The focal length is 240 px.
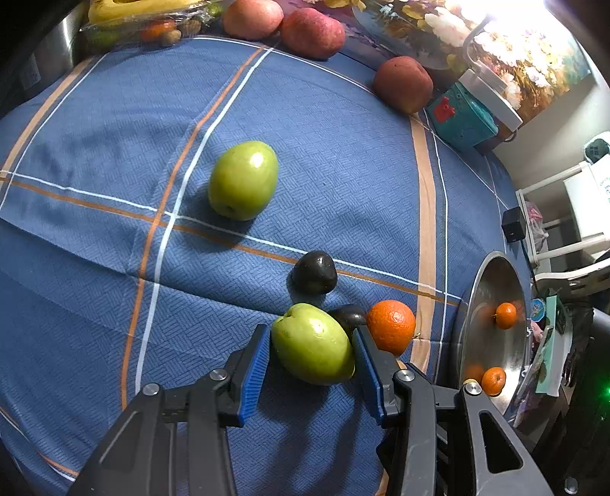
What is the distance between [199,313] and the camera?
4.75 inches

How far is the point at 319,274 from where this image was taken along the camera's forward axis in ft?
0.443

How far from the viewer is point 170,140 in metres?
0.126

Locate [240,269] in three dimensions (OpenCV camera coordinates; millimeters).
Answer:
(-40, 1, 133)

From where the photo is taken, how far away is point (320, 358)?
4.28 inches

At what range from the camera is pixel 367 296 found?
0.533 feet

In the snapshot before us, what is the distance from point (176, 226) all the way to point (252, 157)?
6.1 centimetres

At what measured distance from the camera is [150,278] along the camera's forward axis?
0.367 ft

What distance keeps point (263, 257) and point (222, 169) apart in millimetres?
58

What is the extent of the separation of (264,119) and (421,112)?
10.09 inches

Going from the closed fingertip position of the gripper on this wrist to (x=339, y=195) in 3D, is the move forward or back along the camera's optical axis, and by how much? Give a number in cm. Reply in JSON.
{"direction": "forward", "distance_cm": 3.8}

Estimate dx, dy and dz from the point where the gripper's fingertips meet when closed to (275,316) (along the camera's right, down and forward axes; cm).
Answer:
(-2.0, -0.6, 0.8)

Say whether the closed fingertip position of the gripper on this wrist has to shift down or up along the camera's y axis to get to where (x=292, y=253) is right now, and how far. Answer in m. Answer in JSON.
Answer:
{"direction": "up", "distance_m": 0.045}

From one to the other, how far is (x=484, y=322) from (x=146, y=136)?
39.5cm

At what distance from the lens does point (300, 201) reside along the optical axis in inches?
6.17

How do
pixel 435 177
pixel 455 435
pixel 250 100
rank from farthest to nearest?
pixel 435 177 → pixel 250 100 → pixel 455 435

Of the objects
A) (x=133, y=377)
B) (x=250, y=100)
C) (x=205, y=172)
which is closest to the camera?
(x=133, y=377)

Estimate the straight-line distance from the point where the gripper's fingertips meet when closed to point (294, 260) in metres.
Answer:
0.045

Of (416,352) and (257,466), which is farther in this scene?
(416,352)

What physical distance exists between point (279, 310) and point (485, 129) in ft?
1.171

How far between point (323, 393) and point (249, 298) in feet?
0.261

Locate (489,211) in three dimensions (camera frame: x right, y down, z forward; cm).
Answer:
(29.2, -9.1, 28.7)

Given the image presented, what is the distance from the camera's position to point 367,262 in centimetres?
16.9

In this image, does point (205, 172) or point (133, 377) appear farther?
point (205, 172)

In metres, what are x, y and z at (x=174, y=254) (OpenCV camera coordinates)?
(-0.077, -0.008, 0.119)

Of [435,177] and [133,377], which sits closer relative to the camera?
[133,377]

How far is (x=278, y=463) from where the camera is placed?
118mm
